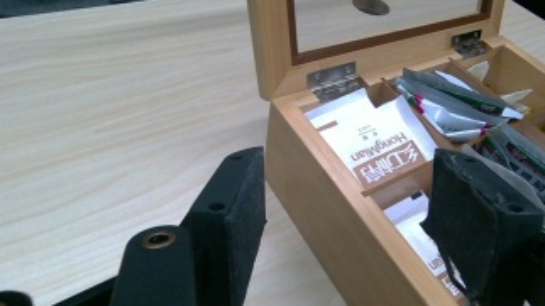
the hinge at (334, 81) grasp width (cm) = 1.9
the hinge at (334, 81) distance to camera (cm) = 23.6
